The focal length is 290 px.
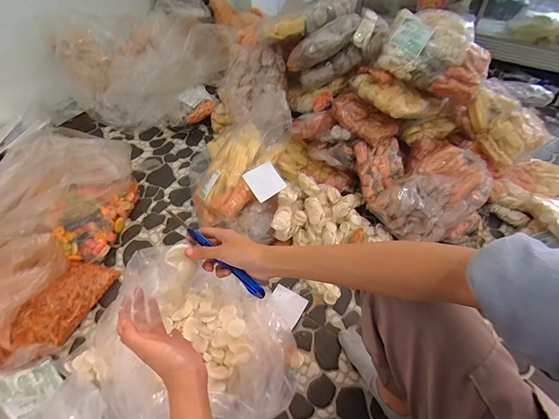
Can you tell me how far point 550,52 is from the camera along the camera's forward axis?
1024 mm

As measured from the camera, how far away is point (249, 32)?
1024 millimetres

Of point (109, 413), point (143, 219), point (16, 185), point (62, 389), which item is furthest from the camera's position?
point (143, 219)

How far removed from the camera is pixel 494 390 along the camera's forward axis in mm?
321

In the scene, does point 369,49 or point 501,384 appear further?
point 369,49

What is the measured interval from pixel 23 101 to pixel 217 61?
2.426 ft

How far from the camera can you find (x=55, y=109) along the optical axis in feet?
3.726

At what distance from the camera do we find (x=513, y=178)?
2.622ft

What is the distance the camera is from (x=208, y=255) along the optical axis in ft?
1.271

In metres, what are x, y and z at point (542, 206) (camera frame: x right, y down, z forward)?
(0.664, -0.009, 0.731)

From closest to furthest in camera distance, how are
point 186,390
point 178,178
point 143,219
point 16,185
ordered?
point 186,390 → point 16,185 → point 143,219 → point 178,178

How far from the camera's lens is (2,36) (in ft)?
3.236

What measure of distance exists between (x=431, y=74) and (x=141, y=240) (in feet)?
3.034

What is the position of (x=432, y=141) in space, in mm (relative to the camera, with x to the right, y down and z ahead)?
(442, -195, 835)

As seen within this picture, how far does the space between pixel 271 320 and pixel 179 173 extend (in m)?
0.649

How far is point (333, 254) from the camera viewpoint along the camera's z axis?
13.46 inches

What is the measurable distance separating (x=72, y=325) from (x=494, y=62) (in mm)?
1620

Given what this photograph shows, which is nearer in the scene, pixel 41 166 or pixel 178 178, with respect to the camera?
pixel 41 166

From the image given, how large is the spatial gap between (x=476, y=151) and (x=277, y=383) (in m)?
0.767

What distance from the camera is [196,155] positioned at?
1014mm

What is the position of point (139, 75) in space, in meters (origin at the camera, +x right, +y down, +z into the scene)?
(-0.490, -0.470, 1.014)

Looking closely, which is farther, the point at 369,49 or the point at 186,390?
the point at 369,49

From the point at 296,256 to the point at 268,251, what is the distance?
1.51 inches
